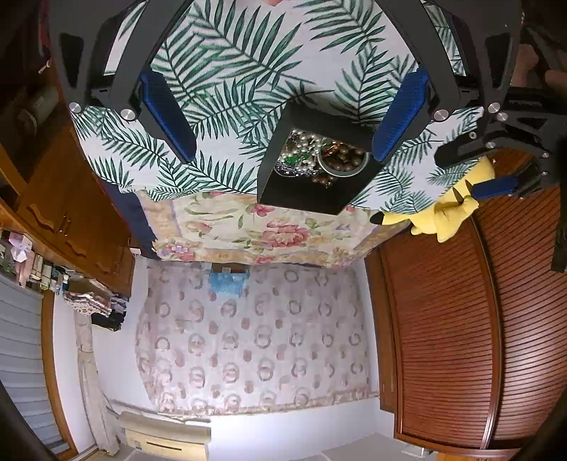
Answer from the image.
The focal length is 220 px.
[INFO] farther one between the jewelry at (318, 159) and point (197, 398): Point (197, 398).
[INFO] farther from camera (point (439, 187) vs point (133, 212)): Point (133, 212).
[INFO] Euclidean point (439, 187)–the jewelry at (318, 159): 30 centimetres.
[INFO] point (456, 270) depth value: 78 centimetres.
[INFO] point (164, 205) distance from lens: 83 centimetres.
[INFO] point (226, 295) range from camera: 195 centimetres.
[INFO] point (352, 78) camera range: 19 centimetres.
